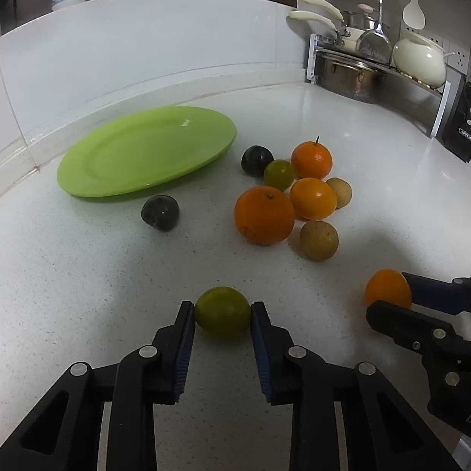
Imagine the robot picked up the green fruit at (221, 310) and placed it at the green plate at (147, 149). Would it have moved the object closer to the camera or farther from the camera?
farther
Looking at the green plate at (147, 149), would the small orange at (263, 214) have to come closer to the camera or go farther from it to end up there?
farther
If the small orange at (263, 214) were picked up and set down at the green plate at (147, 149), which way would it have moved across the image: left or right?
left
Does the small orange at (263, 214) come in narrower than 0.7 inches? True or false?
false
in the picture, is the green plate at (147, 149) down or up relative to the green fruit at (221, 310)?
up
